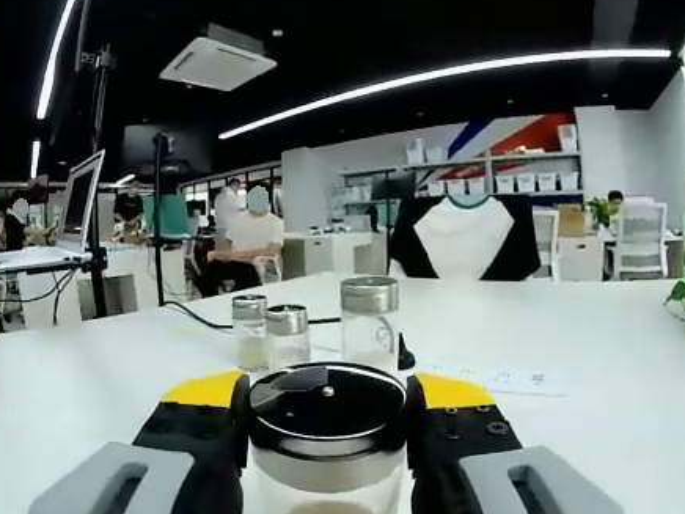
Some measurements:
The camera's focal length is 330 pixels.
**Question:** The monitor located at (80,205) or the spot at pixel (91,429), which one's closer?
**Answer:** The closer one is the spot at pixel (91,429).

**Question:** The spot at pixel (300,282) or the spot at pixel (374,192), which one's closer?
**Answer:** The closer one is the spot at pixel (300,282).

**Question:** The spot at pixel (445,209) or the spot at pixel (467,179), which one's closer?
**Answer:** The closer one is the spot at pixel (445,209).

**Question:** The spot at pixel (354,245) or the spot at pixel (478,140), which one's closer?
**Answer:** The closer one is the spot at pixel (354,245).

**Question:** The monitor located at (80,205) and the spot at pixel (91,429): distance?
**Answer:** Estimated: 2.2 ft.

